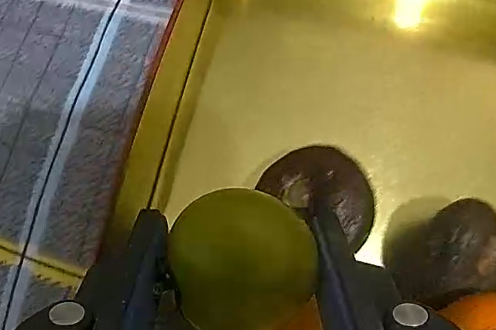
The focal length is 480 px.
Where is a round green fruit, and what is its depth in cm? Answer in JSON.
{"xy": [244, 261], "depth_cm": 9.3}
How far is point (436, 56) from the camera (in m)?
0.19
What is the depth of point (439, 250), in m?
0.13
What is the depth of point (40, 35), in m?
0.19
